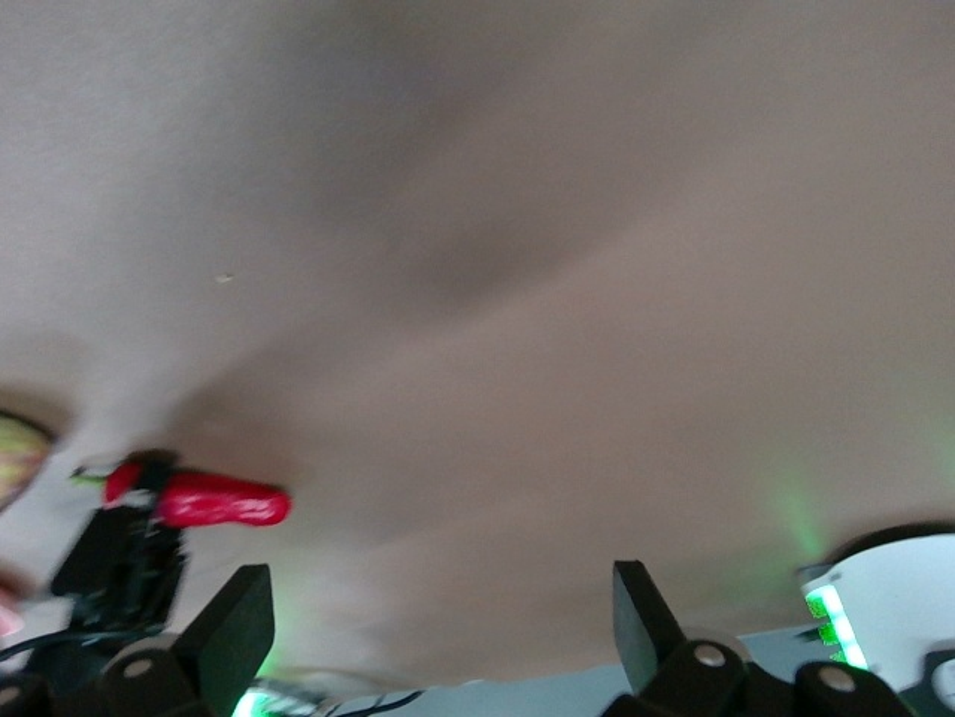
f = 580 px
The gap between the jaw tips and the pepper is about 34.5 cm.
